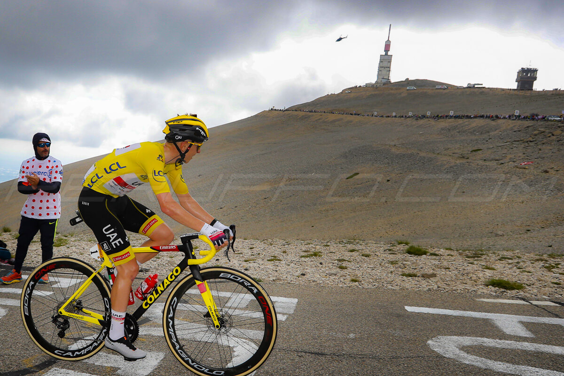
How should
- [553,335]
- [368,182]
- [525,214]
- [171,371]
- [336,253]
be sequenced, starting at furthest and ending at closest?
[368,182]
[525,214]
[336,253]
[553,335]
[171,371]

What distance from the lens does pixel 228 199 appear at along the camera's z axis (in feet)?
97.1

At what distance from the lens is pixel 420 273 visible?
7184mm

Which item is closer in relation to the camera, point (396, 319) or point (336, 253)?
point (396, 319)

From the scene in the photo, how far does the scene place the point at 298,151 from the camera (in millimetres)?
45906

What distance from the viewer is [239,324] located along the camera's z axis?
11.8ft

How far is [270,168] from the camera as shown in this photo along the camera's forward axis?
127 feet

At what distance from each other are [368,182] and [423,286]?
899 inches

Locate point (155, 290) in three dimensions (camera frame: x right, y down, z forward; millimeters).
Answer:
(-1103, 894, 2947)

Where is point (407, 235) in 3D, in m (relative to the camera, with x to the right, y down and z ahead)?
(6.23, 2.37, 16.84)

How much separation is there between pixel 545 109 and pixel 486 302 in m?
67.6

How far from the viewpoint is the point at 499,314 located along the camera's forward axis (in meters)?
4.64

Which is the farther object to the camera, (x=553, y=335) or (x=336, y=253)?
(x=336, y=253)

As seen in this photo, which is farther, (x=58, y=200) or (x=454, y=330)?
(x=58, y=200)

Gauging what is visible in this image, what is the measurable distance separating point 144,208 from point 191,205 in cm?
50

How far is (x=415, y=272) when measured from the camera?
23.9 ft

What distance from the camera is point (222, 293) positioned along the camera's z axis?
4242mm

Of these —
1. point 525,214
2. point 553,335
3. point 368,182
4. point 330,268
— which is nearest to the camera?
point 553,335

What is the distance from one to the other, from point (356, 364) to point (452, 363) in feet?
3.12

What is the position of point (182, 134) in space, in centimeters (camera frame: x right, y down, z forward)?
(-86, -47, 294)

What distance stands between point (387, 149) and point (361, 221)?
19674 millimetres

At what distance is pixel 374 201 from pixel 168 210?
2264 cm

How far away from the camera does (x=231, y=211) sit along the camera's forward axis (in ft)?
86.1
